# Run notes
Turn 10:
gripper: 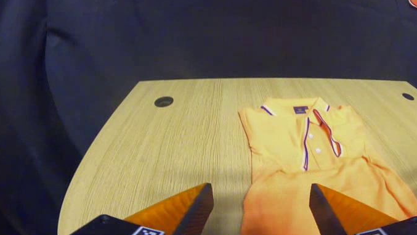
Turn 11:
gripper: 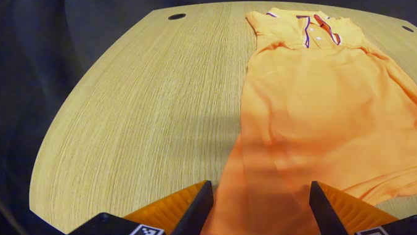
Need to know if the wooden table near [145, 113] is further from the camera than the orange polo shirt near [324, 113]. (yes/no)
yes
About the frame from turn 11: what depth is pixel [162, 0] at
60 cm
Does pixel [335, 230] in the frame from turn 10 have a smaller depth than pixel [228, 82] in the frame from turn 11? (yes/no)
yes
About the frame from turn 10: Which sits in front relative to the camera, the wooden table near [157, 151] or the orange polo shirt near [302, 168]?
the orange polo shirt
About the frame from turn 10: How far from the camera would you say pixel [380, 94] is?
47 cm
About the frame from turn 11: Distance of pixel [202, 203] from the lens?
13 cm
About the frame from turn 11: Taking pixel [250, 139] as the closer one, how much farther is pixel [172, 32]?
23 cm
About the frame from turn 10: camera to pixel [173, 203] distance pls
12 cm
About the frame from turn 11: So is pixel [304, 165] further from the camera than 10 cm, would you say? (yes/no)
yes
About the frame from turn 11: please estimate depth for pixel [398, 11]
41 cm
